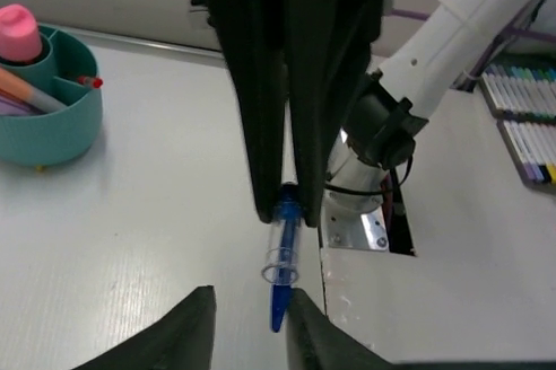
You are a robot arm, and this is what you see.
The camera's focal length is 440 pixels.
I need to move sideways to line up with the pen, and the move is 0.5 inches to the right.
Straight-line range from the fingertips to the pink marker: 16.0 inches.
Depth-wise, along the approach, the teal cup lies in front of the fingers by 12.0 inches.
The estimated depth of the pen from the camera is 5.2 inches.
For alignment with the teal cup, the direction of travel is left.
